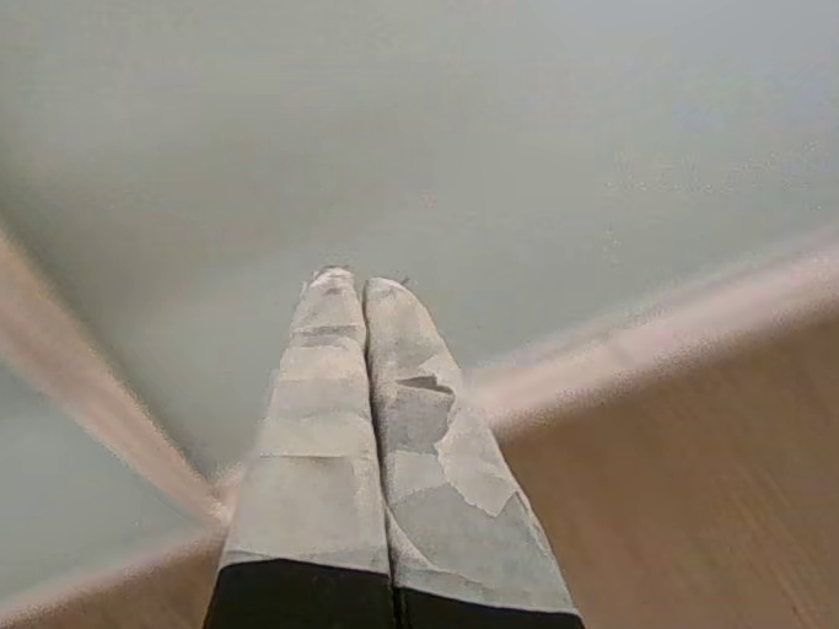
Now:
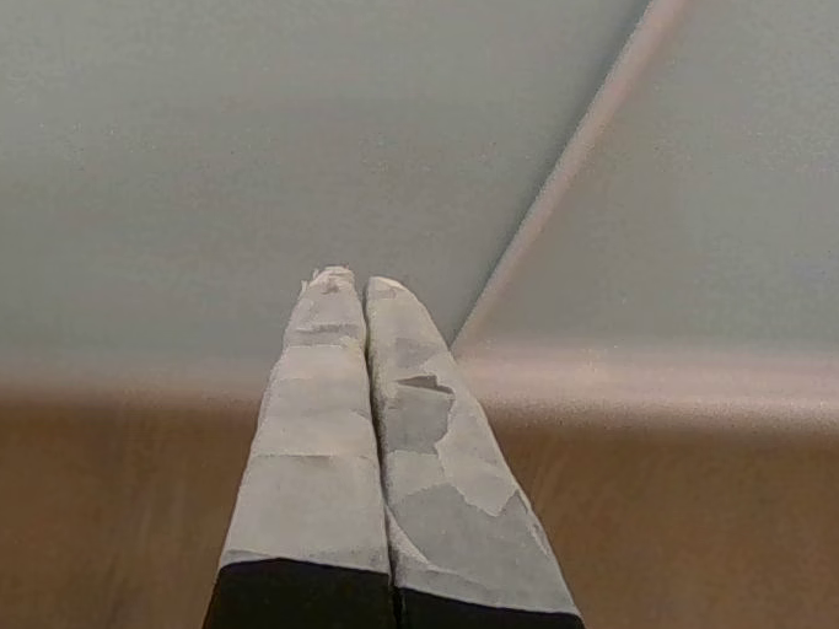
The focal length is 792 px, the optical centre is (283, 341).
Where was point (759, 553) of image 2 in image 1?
[555, 539]
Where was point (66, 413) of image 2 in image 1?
out of view
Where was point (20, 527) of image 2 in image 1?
out of view
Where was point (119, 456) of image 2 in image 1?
out of view
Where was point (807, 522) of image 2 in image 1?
[585, 491]
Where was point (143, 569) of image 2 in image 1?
out of view
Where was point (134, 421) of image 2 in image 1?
out of view
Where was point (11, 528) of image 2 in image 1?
out of view
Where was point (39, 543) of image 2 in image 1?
out of view
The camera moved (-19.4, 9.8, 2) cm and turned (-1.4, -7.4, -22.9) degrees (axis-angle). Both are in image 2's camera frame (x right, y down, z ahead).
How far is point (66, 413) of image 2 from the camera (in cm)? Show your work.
In image 1: out of view, so can't triangulate
Depth ≈ 81.3 cm
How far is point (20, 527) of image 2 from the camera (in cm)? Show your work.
In image 1: out of view, so can't triangulate
Depth ≈ 78.0 cm
